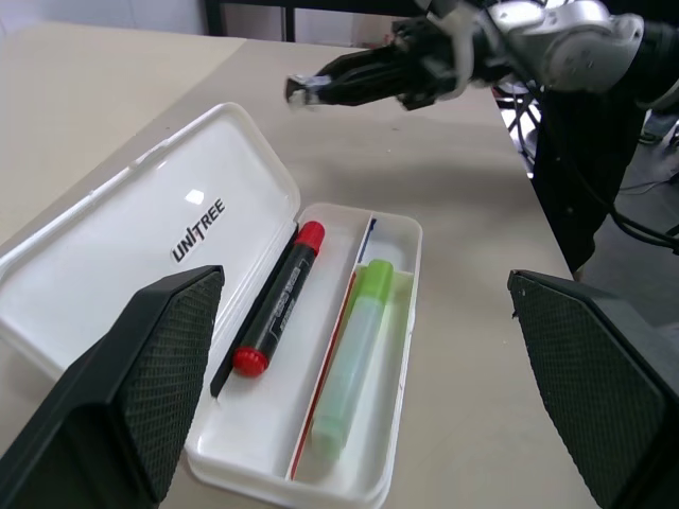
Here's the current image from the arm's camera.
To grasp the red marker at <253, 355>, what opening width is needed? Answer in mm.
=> 15 mm
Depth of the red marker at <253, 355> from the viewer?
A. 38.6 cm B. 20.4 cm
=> B
